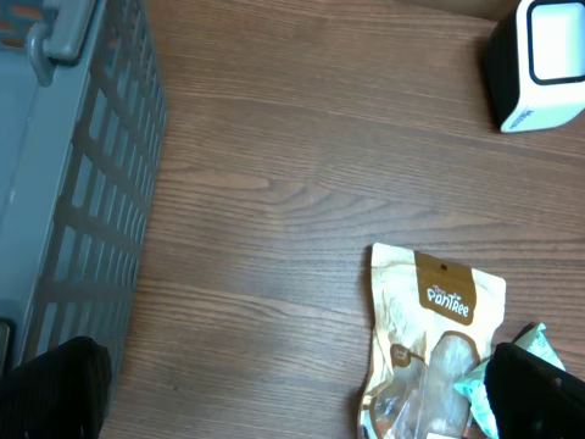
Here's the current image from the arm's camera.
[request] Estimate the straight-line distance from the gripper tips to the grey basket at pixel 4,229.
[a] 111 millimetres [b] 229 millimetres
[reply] a
